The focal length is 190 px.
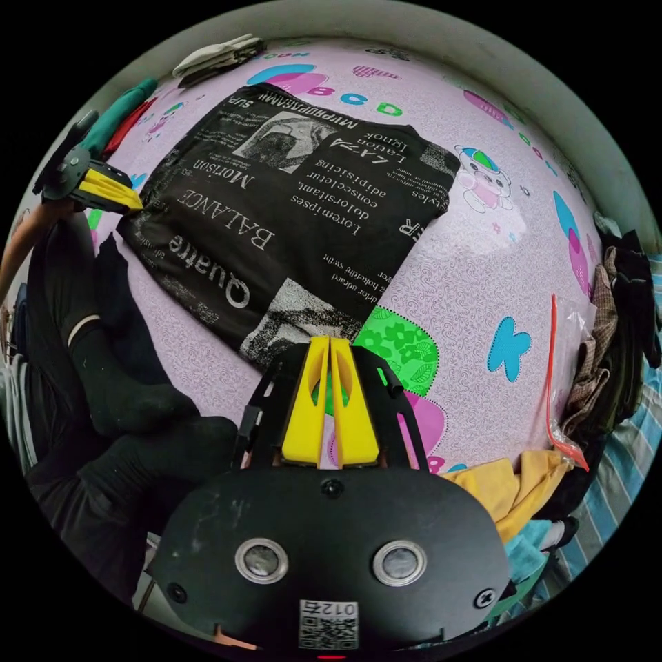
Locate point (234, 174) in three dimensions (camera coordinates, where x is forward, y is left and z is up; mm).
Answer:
(176, 120, 205)

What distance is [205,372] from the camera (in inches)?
8.71

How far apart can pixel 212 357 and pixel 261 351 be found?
0.255ft

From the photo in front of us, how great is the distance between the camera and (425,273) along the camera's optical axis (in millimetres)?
203

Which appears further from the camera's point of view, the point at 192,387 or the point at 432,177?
the point at 192,387

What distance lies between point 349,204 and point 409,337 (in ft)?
0.53

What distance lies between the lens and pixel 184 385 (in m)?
0.22

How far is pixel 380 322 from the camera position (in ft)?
0.69

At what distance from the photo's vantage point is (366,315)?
193 millimetres

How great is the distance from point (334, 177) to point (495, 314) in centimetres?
26.7

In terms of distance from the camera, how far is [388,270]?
0.18 meters

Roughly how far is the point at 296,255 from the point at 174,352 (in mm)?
216

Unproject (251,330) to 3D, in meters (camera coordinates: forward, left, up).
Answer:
(0.203, 0.086, 0.007)

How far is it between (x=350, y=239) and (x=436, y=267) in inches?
4.26

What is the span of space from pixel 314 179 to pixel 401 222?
11.2 cm

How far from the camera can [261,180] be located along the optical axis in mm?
178

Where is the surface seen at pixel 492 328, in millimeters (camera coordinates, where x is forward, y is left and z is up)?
(206, -220, 12)

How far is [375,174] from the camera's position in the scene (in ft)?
0.58

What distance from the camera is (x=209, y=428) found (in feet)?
0.66
